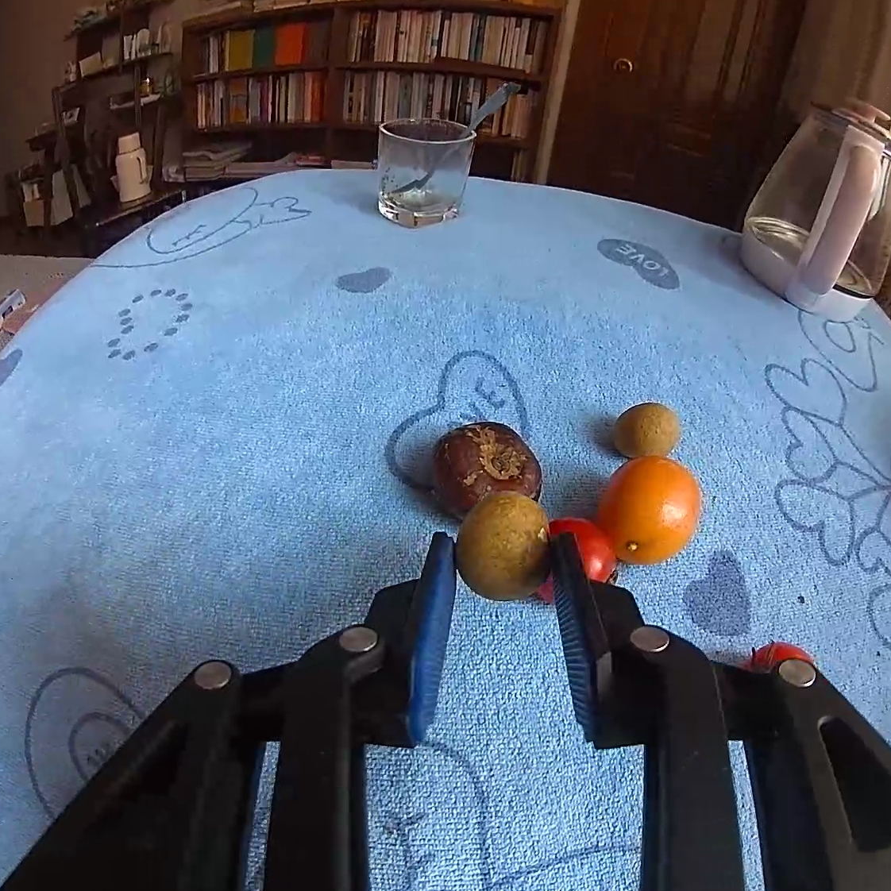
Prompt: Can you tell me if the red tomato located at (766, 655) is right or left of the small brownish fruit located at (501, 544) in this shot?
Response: right

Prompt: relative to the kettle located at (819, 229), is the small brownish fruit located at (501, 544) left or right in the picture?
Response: left

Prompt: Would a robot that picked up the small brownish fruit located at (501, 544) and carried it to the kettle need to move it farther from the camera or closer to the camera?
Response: farther

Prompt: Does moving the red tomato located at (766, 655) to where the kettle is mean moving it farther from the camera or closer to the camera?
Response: farther

